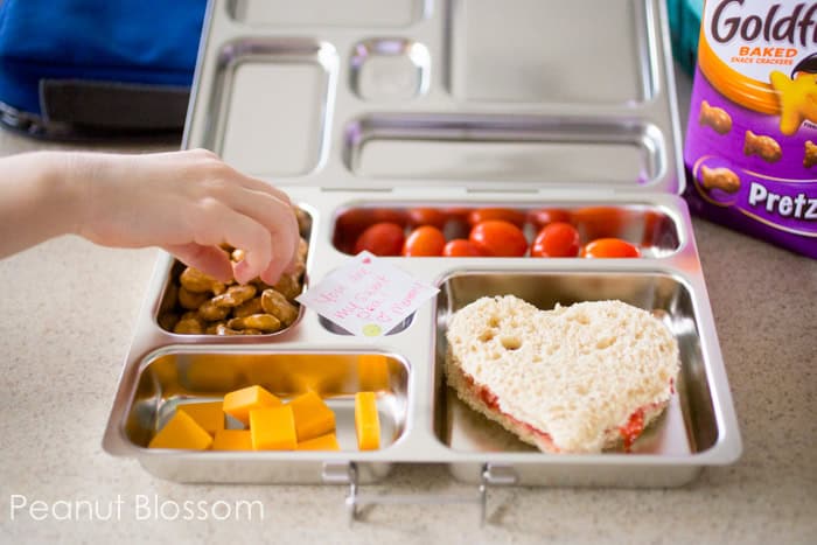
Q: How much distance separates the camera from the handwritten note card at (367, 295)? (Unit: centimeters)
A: about 63.8 cm
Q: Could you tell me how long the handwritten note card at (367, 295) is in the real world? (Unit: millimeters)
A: about 65 mm
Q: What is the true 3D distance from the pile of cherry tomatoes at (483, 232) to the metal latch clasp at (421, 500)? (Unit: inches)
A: about 6.8 in
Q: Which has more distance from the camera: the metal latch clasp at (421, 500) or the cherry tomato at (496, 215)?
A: the cherry tomato
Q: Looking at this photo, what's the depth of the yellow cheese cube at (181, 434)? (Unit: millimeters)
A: about 585 mm
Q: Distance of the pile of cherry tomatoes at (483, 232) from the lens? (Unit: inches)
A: about 27.1 in
